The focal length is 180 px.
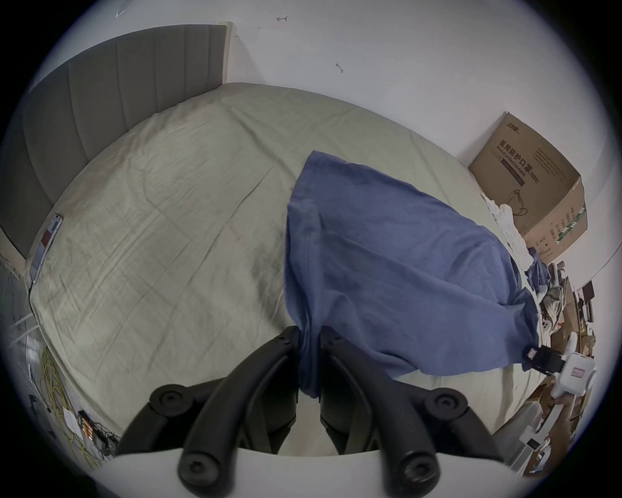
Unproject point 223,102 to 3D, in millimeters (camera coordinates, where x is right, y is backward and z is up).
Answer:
(-287, -431, 485)

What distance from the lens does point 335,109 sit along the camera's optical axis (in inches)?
22.05

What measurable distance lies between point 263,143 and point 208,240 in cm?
22.9

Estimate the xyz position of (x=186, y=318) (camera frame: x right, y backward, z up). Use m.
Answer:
(-0.116, -0.139, -0.064)

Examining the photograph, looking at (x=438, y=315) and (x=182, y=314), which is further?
(x=438, y=315)

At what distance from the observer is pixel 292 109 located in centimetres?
45.9

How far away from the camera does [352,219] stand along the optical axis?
247mm

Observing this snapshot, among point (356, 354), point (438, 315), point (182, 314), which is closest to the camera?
point (356, 354)

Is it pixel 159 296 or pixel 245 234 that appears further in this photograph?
pixel 245 234

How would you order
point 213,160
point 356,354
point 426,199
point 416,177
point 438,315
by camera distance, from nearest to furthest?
point 356,354 → point 438,315 → point 213,160 → point 426,199 → point 416,177

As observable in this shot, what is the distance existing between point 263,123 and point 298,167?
0.205 metres

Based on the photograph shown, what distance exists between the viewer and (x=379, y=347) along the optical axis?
0.161 metres

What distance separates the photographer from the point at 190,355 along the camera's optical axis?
122 millimetres

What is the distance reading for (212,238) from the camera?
188 mm

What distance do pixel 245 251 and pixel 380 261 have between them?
0.160 m

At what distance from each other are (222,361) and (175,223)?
16.6 cm

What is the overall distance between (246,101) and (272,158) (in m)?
0.400

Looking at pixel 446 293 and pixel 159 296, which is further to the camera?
pixel 446 293

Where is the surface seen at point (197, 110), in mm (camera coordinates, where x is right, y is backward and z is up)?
(-339, -375, 419)

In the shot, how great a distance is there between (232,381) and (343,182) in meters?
0.294

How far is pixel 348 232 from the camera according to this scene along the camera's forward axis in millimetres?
232

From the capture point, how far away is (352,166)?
304 mm

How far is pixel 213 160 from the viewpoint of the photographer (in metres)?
0.258
